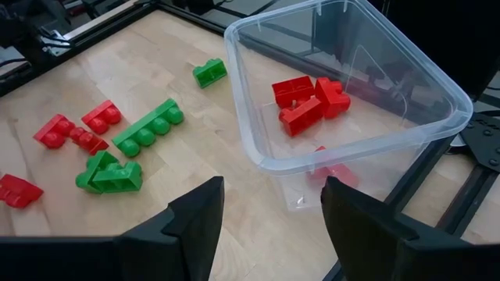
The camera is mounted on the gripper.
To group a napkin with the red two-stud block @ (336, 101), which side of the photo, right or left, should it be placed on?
Right
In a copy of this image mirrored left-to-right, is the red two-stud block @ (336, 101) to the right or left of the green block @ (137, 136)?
Left
